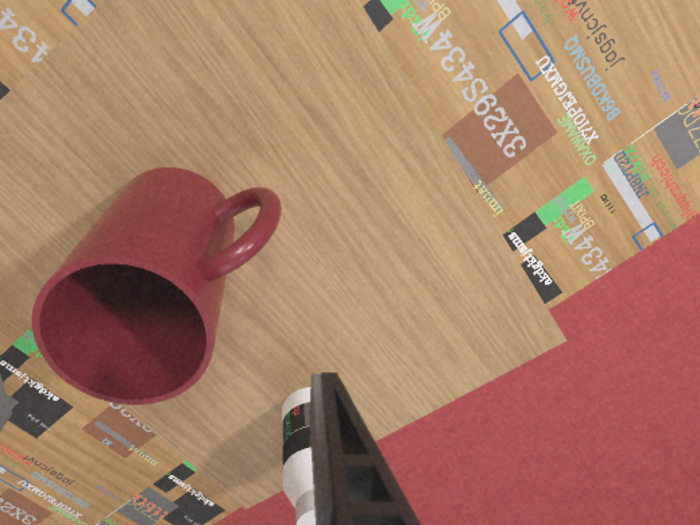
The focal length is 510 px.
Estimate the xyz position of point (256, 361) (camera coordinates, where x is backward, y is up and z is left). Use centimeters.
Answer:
(-34.1, -6.7, 6.5)

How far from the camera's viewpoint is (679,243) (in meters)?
1.21

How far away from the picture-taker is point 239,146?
0.27m

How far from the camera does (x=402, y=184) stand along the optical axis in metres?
0.30

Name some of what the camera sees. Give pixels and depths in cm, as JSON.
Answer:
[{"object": "mug", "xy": [138, 309], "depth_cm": 26.0}]

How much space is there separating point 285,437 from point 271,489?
0.326 ft

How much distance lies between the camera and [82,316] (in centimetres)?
22.2

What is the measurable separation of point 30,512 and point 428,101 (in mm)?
433

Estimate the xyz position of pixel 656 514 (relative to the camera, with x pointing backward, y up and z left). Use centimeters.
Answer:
(-165.0, -75.0, -89.6)

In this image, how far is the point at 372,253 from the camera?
315mm

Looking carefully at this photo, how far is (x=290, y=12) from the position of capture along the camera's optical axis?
0.25 meters

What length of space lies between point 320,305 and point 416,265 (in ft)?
0.21

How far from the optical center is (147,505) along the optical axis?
0.40m

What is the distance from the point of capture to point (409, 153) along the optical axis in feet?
0.95
